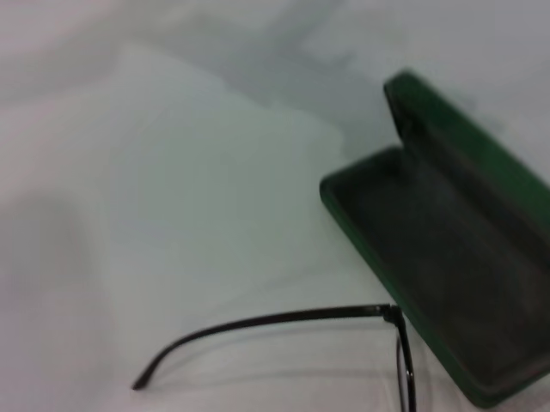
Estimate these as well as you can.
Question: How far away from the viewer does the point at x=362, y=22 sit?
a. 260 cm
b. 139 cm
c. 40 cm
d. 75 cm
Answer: c

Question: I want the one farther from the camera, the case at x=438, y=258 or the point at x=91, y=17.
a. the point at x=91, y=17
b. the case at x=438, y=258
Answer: a

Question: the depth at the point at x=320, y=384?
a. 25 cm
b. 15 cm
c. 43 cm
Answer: a

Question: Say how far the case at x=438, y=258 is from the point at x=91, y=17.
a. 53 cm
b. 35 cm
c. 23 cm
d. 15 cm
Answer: b

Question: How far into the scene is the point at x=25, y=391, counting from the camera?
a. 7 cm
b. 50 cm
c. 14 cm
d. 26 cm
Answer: d

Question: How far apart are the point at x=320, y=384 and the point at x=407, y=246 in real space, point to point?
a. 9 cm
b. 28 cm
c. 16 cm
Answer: a

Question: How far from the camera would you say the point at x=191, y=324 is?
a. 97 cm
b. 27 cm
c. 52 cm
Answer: b

